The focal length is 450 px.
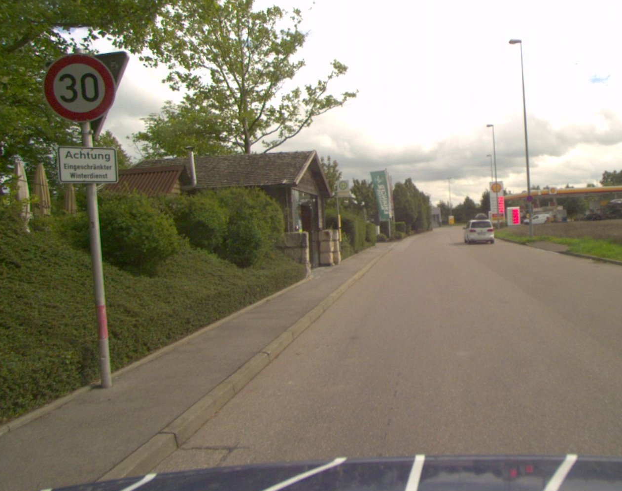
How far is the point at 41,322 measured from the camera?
16.1 feet

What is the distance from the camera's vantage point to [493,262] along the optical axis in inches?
617

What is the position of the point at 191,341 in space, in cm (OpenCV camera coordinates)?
(-146, 125, 655)

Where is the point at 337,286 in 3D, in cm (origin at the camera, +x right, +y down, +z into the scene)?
(78, 104, 1165)

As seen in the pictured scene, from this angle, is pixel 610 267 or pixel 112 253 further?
pixel 610 267

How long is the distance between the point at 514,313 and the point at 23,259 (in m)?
6.77

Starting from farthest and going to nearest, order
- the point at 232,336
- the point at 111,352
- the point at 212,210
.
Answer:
the point at 212,210, the point at 232,336, the point at 111,352

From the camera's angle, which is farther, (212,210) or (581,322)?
(212,210)

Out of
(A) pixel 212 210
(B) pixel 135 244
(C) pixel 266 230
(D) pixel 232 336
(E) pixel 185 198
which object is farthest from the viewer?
(E) pixel 185 198

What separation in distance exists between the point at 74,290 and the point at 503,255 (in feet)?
54.0

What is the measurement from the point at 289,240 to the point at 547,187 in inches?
2670

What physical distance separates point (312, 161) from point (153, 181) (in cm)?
527

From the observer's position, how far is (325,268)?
16351 millimetres

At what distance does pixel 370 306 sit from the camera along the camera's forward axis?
924 cm

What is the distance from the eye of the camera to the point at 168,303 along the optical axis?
650 cm

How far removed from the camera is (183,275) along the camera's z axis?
25.4 feet

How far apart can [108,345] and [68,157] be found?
79.6ft

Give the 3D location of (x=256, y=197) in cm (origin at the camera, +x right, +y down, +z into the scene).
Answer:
(-105, -105, 1034)

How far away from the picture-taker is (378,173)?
4113 centimetres

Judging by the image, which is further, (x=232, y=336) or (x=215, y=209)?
(x=215, y=209)

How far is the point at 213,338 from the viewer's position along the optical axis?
6943 millimetres

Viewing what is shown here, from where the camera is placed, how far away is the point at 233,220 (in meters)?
9.46

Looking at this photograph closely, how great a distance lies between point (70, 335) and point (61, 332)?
0.28ft
